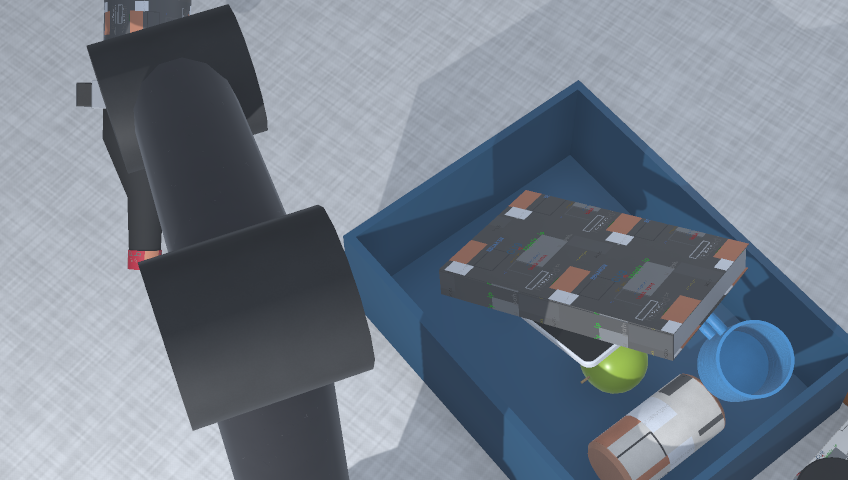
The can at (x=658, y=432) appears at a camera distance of 4.7 feet.
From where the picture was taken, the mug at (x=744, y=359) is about 4.8 feet away.
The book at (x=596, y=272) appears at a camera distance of 4.6 feet.
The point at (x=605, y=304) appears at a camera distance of 4.5 feet.
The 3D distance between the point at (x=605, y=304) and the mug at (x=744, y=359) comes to 0.6 feet.
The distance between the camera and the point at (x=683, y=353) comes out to 5.1 feet.
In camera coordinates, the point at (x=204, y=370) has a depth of 2.6 feet.
